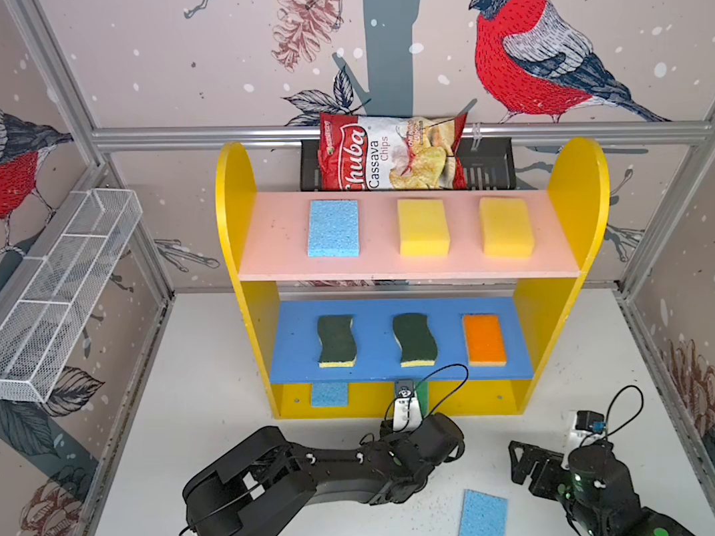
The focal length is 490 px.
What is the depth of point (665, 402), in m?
1.05
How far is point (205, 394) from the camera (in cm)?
104.4
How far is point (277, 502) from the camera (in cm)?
48.2
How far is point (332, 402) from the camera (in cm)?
99.5
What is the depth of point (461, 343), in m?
0.94
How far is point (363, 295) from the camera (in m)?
1.27
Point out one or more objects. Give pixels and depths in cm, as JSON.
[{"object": "orange sponge", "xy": [485, 336], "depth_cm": 93.3}, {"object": "black wire basket", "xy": [483, 159], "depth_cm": 94.4}, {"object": "yellow shelf with coloured boards", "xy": [340, 297], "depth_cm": 125.4}, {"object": "red cassava chips bag", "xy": [357, 153], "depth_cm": 89.0}]
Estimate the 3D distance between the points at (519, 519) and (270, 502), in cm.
54.5
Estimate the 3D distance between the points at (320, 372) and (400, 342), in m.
0.16
